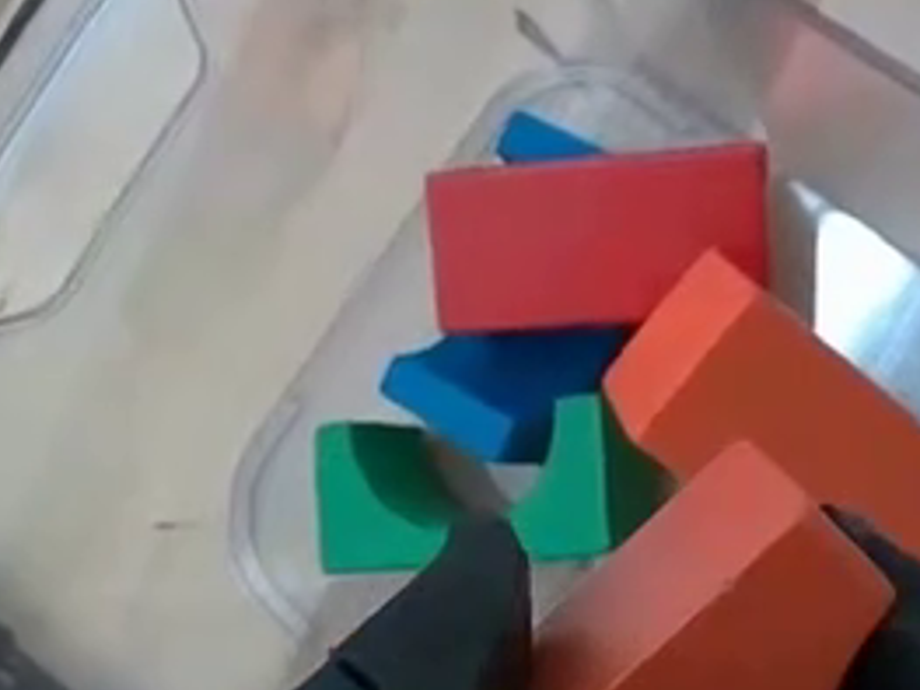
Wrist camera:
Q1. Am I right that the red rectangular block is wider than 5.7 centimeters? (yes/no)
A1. no

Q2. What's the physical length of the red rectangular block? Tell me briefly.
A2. 6.1 centimeters or so.

